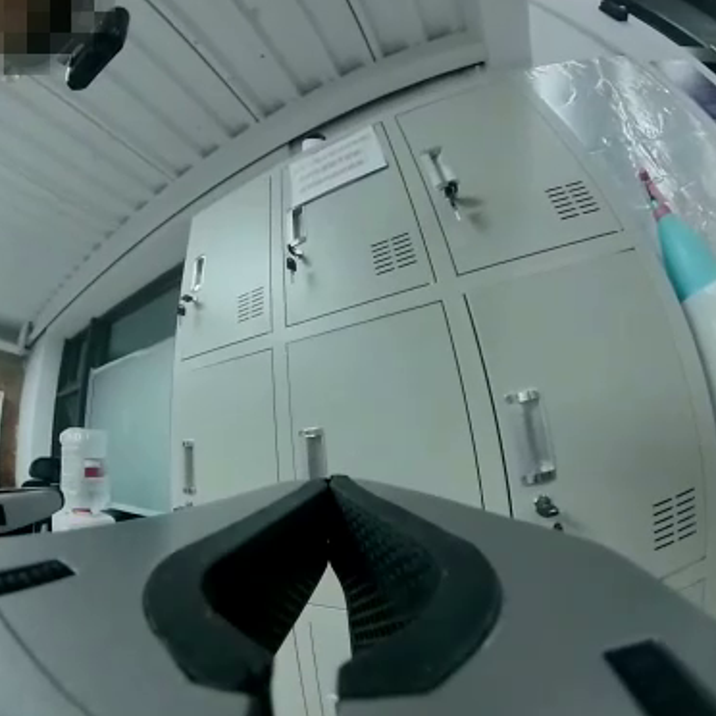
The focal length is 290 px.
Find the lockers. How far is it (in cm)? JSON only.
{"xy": [405, 383], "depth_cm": 38.2}
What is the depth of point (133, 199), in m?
1.75
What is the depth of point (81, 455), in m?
1.22
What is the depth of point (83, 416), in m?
2.30
